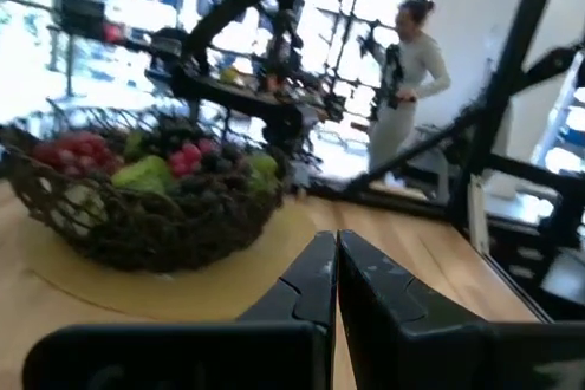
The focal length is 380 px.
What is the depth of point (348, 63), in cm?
318.7
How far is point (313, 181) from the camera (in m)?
0.74
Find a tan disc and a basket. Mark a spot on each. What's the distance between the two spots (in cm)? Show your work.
Tan disc: pixel (207, 294), depth ≈ 37.9 cm
Basket: pixel (155, 232), depth ≈ 33.5 cm
Gap across the image ≈ 7.7 cm
Depth gap = 37.9 − 33.5 = 4.4 cm
Total distance = √(gap across the image² + depth gap²) = √(7.7² + 4.4²) = 8.9 cm
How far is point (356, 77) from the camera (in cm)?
322.6
